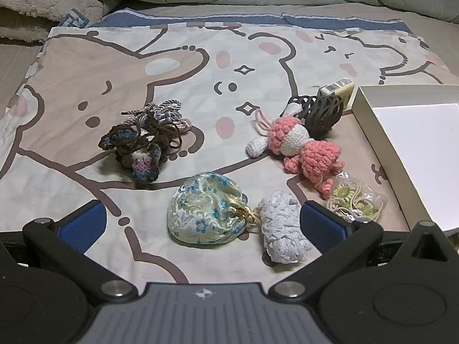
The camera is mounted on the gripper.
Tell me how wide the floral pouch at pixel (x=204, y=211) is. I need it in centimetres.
8.8 centimetres.
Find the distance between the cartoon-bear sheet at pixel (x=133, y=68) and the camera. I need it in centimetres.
53.7 centimetres.
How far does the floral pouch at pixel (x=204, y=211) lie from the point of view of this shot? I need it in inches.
12.3 inches.
